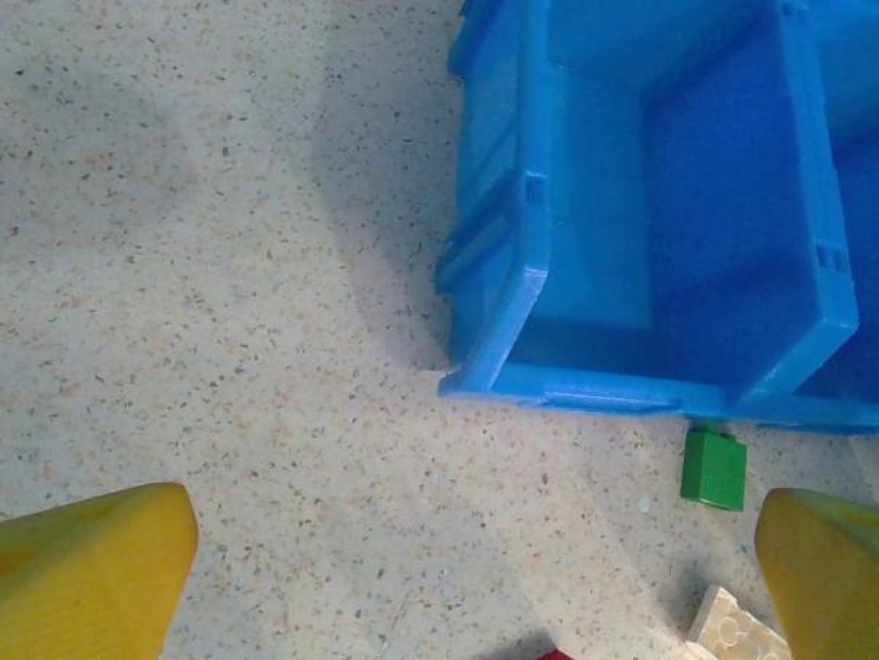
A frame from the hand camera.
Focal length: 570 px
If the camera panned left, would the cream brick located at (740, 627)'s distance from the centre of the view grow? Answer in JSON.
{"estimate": "yes"}
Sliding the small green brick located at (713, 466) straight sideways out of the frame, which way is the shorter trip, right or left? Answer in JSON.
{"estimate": "right"}
